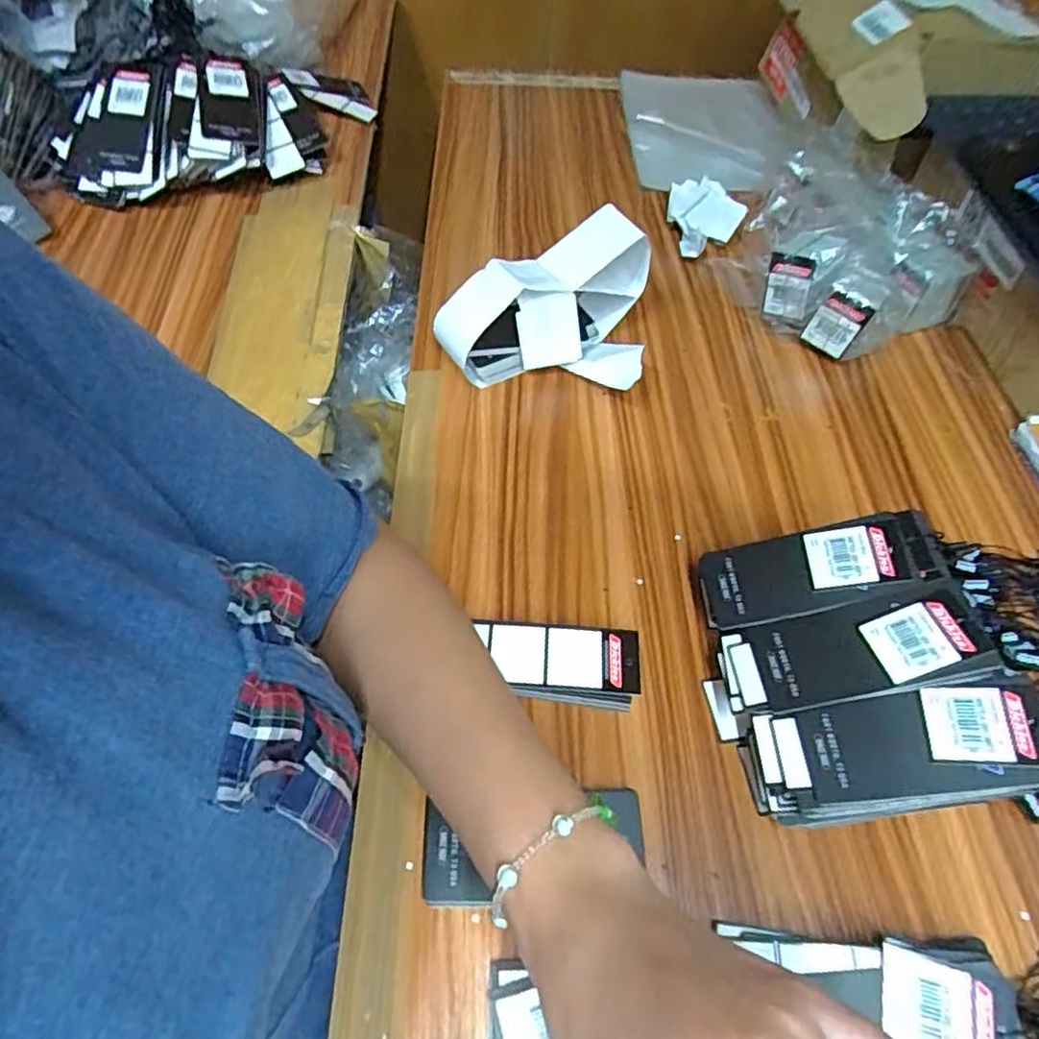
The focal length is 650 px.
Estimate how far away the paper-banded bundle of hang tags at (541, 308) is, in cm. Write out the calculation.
Edge pixels: (449, 297), (640, 297)
Real size ≈ 15.0 cm
Size in the image = 640 - 449 = 191 px
Distance = focal length * real size / size in the image = 650 * 15.0 / 191 = 51.0 cm
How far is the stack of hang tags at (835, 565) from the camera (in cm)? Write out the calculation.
Edge pixels: (697, 596), (937, 540)
Real size ≈ 14.3 cm
Size in the image = sqrt((937 - 697)^2 + (596 - 540)^2) = 246 px
Distance = focal length * real size / size in the image = 650 * 14.3 / 246 = 37.8 cm
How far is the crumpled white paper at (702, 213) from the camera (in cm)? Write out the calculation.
Edge pixels: (692, 179), (692, 259)
Real size ≈ 7.4 cm
Size in the image = 259 - 179 = 80 px
Distance = focal length * real size / size in the image = 650 * 7.4 / 80 = 60.1 cm
